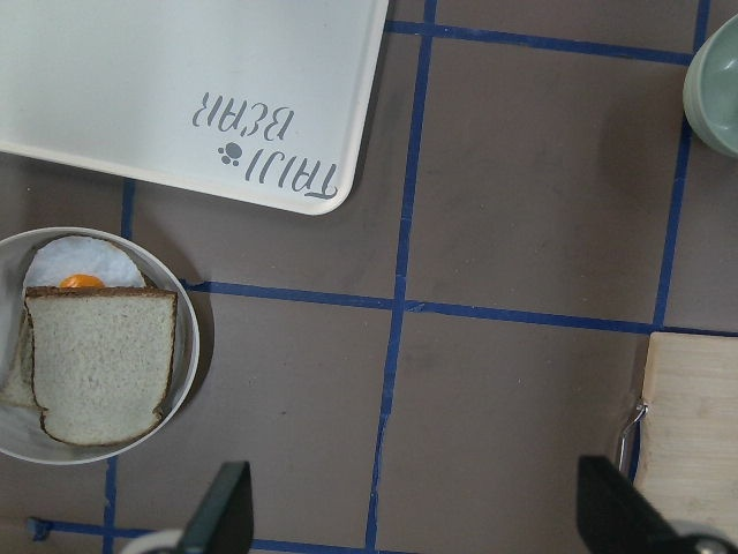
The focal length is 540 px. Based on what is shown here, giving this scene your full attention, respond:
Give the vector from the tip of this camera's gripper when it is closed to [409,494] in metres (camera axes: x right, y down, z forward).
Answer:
(0.024, 0.145, 0.339)

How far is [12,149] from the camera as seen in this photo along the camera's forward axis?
0.454 meters

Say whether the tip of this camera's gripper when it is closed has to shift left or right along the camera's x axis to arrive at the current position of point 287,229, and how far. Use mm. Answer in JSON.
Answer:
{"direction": "left", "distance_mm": 85}

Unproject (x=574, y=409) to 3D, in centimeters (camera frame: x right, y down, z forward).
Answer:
(18.7, 12.1, 49.3)

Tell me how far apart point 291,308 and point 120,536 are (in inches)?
10.59

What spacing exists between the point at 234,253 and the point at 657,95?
1.295 ft

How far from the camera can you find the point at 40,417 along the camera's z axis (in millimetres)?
472

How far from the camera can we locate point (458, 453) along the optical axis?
49.6cm

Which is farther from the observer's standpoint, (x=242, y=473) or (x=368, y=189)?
(x=368, y=189)

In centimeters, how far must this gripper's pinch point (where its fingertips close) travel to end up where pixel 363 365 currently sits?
32.7

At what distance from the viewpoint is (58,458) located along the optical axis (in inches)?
18.76

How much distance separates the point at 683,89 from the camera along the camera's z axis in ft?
1.522

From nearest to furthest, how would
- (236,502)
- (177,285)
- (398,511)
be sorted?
(236,502), (177,285), (398,511)

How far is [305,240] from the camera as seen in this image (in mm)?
474

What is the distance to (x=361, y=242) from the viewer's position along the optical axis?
47.5 centimetres

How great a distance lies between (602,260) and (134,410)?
433 mm

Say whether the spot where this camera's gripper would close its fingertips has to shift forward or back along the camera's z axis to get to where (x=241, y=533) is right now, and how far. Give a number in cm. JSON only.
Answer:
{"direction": "back", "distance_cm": 2.5}

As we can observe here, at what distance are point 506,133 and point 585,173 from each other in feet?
0.256

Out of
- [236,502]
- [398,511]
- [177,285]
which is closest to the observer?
[236,502]

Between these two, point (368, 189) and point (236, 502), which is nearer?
point (236, 502)

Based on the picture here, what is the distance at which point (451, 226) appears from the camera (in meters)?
0.474

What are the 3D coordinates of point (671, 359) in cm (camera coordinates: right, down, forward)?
(26.7, 7.3, 47.6)

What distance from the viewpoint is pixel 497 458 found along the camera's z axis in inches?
19.56

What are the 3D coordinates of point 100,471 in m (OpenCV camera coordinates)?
(-0.249, 0.179, 0.493)

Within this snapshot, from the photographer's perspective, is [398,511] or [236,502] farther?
[398,511]

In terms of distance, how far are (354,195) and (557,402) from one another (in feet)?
0.865

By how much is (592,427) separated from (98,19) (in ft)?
1.848
